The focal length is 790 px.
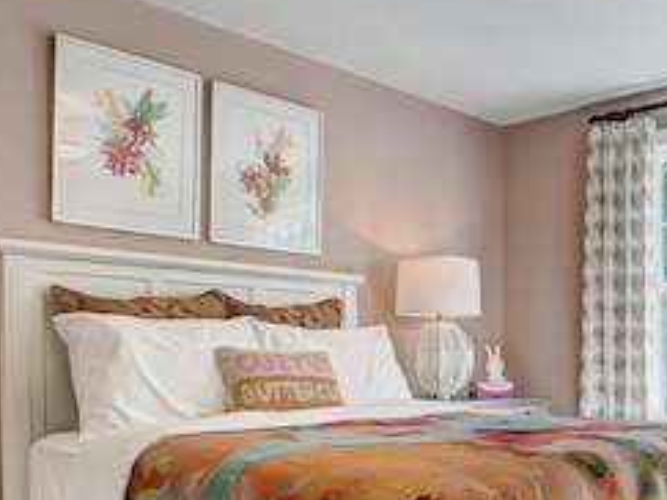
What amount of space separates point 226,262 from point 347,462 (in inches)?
77.0

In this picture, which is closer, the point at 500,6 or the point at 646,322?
the point at 500,6

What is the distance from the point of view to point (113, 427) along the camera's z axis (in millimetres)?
2657

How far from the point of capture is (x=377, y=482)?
5.08 ft

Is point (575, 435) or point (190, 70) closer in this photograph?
point (575, 435)

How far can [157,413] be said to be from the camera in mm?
2735

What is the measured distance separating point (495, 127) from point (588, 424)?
2.94 m

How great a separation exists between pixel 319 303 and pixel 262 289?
0.87 ft

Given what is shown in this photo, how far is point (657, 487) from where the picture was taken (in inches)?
71.3

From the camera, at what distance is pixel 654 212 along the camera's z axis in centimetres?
405

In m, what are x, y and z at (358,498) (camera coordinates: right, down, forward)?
(0.05, 0.48, 1.50)

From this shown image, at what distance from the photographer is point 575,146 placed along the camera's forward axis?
4527mm

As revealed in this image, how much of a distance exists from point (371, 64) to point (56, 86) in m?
1.48

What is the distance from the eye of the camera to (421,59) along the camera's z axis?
157 inches

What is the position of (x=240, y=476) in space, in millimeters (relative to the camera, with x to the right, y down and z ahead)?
(-206, 526, 1844)

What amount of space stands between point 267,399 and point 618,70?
2.46 meters

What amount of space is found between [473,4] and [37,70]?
65.4 inches

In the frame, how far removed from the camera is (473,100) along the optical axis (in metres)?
4.54

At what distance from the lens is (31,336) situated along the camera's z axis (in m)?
3.06

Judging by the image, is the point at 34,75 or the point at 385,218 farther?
the point at 385,218

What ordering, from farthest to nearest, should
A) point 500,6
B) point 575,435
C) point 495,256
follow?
1. point 495,256
2. point 500,6
3. point 575,435

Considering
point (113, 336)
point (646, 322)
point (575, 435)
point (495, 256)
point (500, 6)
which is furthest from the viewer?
point (495, 256)

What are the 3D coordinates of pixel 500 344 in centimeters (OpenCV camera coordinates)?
(104, 59, 475)
